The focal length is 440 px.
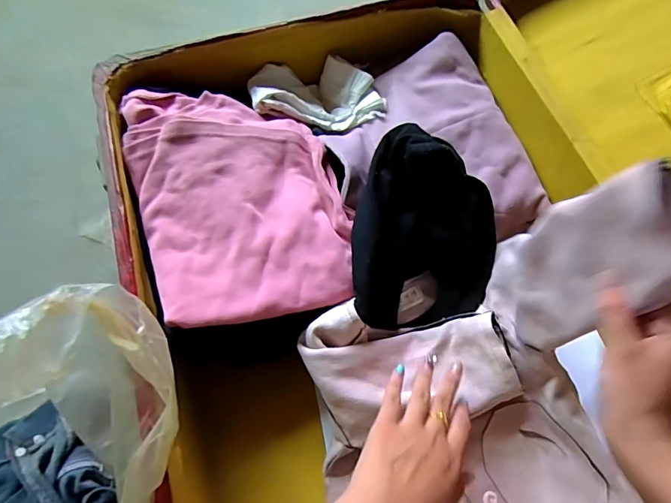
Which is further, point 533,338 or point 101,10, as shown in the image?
point 101,10

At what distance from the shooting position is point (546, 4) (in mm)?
619

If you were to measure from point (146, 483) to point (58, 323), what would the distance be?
0.136 metres

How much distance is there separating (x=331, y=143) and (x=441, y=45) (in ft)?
0.706

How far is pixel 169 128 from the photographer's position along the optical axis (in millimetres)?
476

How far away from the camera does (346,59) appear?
60.4cm

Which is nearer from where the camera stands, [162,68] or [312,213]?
[312,213]

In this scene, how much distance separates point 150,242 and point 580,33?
63.1 centimetres

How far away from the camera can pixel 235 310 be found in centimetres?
41.6

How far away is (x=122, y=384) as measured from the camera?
0.365 metres

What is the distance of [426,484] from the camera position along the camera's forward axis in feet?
1.037

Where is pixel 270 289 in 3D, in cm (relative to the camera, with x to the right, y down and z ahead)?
(-6.3, 3.7, 43.4)

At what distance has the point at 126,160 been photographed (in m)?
0.482

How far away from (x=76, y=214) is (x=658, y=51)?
2.665 ft

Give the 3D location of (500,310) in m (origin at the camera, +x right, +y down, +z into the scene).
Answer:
(0.174, 0.062, 0.448)

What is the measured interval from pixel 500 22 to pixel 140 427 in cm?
59.2

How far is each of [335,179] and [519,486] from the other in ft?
1.258

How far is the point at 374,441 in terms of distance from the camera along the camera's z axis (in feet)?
1.112

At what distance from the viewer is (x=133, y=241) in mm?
438

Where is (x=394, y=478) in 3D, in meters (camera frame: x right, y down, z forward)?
(0.042, 0.163, 0.309)

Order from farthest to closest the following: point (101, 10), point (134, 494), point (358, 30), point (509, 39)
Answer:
point (101, 10), point (358, 30), point (509, 39), point (134, 494)

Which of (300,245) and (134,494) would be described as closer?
(134,494)

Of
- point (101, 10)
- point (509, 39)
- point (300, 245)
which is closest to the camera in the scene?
point (300, 245)
